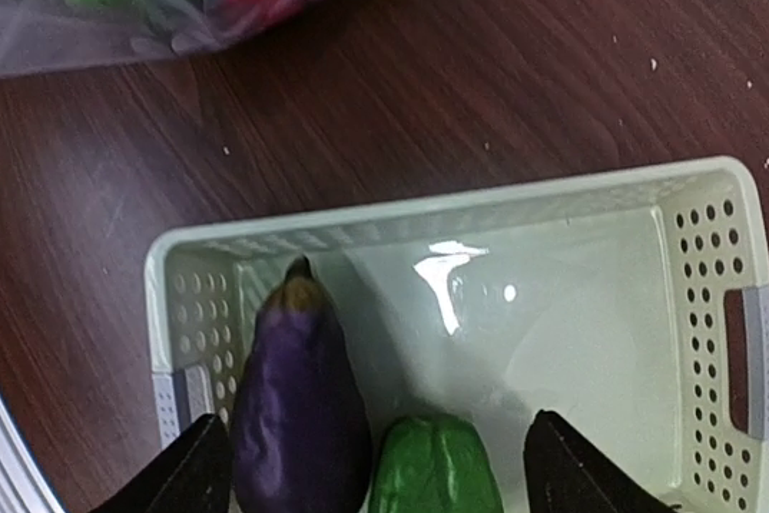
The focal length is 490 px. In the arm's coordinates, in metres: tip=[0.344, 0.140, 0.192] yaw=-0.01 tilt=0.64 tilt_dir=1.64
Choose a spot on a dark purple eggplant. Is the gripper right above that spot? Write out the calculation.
Dark purple eggplant: pixel (298, 410)
Spot straight below the gripper: (395, 352)
Gap right in the image ≈ -0.044 m
Gap up in the image ≈ -0.021 m
Image right, in the arm's axes = (cos(yaw), sin(yaw)) = (cos(-0.01), sin(-0.01)) = (1.000, -0.010)
Image up, in the arm's axes = (-sin(yaw), cos(yaw)) = (0.010, 1.000)
Move = gap right × image right + gap up × image up = -0.044 × (1.000, -0.010) + (-0.021) × (0.010, 1.000) = (-0.044, -0.021) m
Goal = tip + move = (0.344, 0.140) + (-0.044, -0.021) = (0.300, 0.119) m
Length of the move = √((-0.044)² + (-0.021)²) = 0.049 m
Lined up (within 0.02 m)? 0.049 ≥ 0.02, so no
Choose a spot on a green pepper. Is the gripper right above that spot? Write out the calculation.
Green pepper: pixel (436, 476)
Spot straight below the gripper: (395, 352)
Gap right in the image ≈ 0.020 m
Gap up in the image ≈ -0.055 m
Image right, in the arm's axes = (cos(yaw), sin(yaw)) = (cos(-0.01), sin(-0.01)) = (1.000, -0.010)
Image up, in the arm's axes = (-sin(yaw), cos(yaw)) = (0.010, 1.000)
Move = gap right × image right + gap up × image up = 0.020 × (1.000, -0.010) + (-0.055) × (0.010, 1.000) = (0.019, -0.055) m
Goal = tip + move = (0.344, 0.140) + (0.019, -0.055) = (0.363, 0.085) m
Length of the move = √(0.019² + (-0.055)²) = 0.058 m
Lined up (within 0.02 m)? 0.058 ≥ 0.02, so no
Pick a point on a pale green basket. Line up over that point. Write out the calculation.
Pale green basket: pixel (703, 317)
Spot straight below the gripper: (395, 352)
Gap right in the image ≈ 0.177 m
Gap up in the image ≈ 0.007 m
Image right, in the arm's axes = (cos(yaw), sin(yaw)) = (cos(-0.01), sin(-0.01)) = (1.000, -0.010)
Image up, in the arm's axes = (-sin(yaw), cos(yaw)) = (0.010, 1.000)
Move = gap right × image right + gap up × image up = 0.177 × (1.000, -0.010) + 0.007 × (0.010, 1.000) = (0.177, 0.005) m
Goal = tip + move = (0.344, 0.140) + (0.177, 0.005) = (0.521, 0.145) m
Length of the move = √(0.177² + 0.005²) = 0.177 m
Lined up already (within 0.02 m)? 0.177 ≥ 0.02, so no
